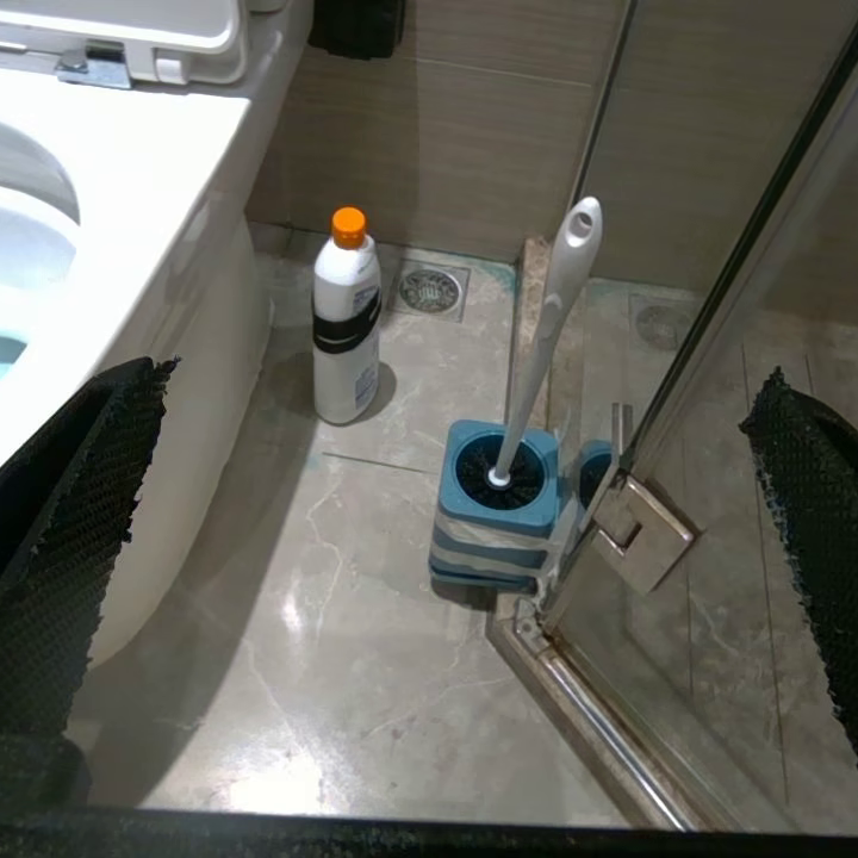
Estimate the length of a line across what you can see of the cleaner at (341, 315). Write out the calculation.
True size ≈ 6.8 cm
Edges: (313, 315), (378, 316)
Size in pixels = √((378 - 313)² + (316 - 315)²) = 65 px
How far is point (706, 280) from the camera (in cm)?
37.0
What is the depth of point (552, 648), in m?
0.69
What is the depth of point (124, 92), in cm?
55.3
